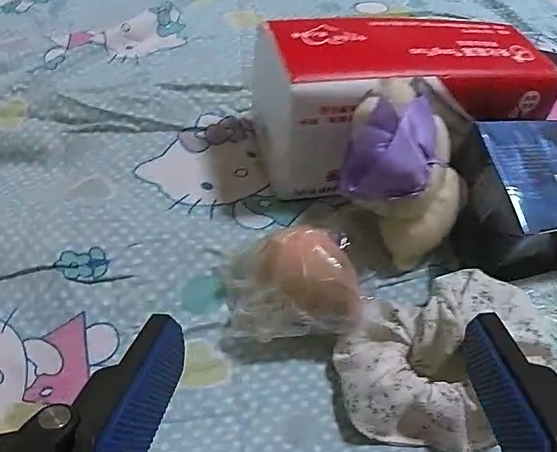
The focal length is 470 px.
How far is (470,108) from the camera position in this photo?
244 mm

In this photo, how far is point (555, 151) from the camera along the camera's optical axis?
0.236 meters

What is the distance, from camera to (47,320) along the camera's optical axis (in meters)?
0.213

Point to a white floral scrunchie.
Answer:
(407,372)

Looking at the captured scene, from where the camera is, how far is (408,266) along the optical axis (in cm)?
25.4

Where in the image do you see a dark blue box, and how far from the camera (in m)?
(539, 173), 0.226 m

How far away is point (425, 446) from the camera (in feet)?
0.666

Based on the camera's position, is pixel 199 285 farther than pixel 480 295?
Yes

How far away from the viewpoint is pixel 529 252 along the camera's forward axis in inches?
8.96

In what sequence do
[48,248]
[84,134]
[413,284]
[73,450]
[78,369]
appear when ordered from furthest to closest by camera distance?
[84,134] → [413,284] → [48,248] → [78,369] → [73,450]

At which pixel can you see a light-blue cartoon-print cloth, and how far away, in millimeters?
(26, 137), 274 millimeters

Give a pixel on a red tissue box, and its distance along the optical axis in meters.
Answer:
(407, 66), 0.229 meters

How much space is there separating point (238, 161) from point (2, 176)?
15.5 cm

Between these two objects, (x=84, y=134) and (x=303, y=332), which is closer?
(x=303, y=332)

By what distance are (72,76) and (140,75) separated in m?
0.051

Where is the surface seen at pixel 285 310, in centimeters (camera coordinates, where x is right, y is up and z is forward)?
(0.3, -3.8, 21.2)

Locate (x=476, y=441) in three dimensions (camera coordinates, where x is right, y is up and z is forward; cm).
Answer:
(9.1, -10.4, 19.2)

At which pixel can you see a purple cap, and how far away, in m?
(402, 173), 0.206 m

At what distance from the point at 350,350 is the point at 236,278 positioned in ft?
0.217

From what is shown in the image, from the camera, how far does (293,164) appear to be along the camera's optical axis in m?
0.250

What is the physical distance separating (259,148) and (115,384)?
8.87 inches

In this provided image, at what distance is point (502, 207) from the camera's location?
224 mm
